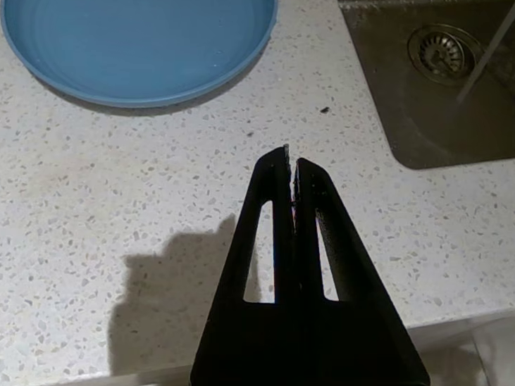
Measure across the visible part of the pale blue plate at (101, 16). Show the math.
True size ≈ 19.8 cm
Opposite edges: (1, 16), (275, 16)
Apparent size = 275 - 1 = 274 px
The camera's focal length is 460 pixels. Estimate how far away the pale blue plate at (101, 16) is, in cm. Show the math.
Depth = focal length × true size / apparent size = 460 × 19.8 / 274 = 33.2 cm
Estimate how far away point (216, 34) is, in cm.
36.1
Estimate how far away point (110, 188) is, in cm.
29.8
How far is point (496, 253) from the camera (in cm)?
29.5
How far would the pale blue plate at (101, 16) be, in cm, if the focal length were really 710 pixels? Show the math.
Depth = focal length × true size / apparent size = 710 × 19.8 / 274 = 51.3 cm
